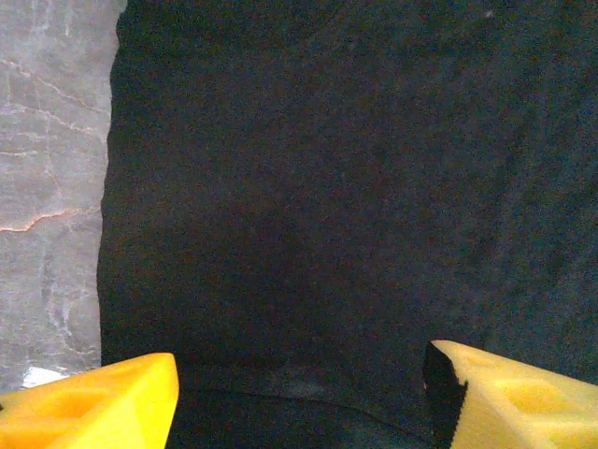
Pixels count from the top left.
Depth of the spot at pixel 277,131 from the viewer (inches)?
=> 7.2 in
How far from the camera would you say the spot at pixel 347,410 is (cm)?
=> 18.7 cm
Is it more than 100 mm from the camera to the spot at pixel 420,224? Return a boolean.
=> true
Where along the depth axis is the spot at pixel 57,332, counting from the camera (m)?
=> 0.152 m
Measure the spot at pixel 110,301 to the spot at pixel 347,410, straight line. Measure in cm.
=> 12.6 cm
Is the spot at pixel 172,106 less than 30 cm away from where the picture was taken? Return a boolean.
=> true
